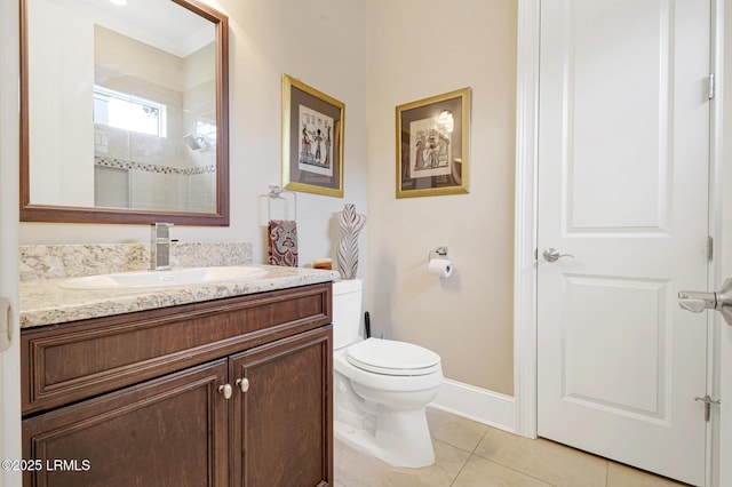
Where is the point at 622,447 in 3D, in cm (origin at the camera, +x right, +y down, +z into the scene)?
(116, 92, 146)

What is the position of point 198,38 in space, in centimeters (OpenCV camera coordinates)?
(-71, -87, 137)

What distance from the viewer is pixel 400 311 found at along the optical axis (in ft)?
7.16

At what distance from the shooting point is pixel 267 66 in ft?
5.36

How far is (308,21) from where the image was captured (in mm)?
1847

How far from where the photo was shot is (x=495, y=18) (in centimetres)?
179

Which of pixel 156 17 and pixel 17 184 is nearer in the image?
pixel 17 184

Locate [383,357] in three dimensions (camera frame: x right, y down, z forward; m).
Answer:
(0.08, 0.53, 1.52)

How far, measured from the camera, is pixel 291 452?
1034mm

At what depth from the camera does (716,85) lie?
1.26m

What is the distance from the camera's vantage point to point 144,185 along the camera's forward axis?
1.23m

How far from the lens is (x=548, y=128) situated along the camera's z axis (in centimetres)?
163

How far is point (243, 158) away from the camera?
1.54 m

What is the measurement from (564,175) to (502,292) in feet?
2.20

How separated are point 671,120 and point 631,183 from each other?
0.28m

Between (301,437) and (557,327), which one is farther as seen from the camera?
(557,327)

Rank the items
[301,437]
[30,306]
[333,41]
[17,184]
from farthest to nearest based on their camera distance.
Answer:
[333,41], [301,437], [30,306], [17,184]

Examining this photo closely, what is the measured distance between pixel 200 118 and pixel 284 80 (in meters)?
0.53

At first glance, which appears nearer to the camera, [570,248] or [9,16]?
[9,16]

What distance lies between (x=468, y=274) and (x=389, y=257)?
0.56 meters

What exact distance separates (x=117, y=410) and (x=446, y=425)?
161 centimetres

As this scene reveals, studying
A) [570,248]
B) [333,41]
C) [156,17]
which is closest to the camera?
[156,17]

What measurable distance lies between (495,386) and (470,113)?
1559 mm
